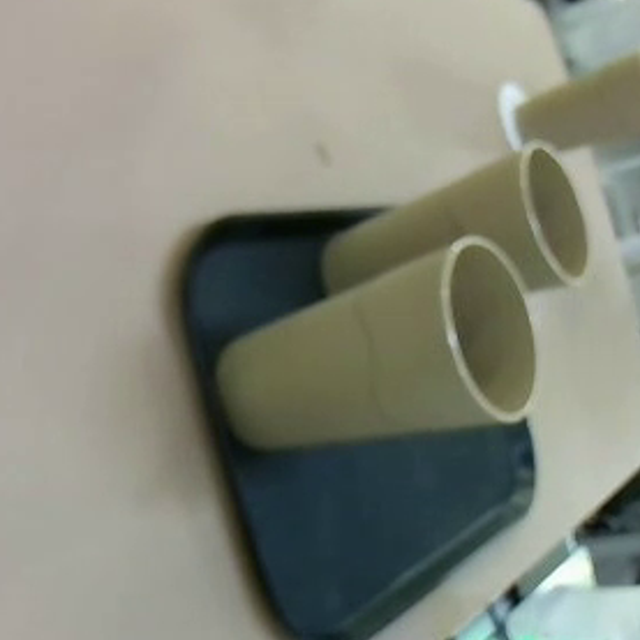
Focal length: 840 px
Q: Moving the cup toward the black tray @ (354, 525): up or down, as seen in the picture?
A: down
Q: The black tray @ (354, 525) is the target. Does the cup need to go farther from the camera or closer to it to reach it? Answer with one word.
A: farther
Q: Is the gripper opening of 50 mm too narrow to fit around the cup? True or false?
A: true
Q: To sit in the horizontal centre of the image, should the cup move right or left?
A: left
